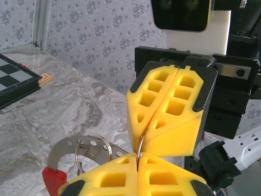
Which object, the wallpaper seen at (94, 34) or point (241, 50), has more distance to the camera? the wallpaper seen at (94, 34)
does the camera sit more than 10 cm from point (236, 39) yep
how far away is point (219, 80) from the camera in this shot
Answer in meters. 0.139 m
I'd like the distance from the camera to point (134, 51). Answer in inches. 26.7 in
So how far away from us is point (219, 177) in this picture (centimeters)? 37.1 cm
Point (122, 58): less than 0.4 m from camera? nope
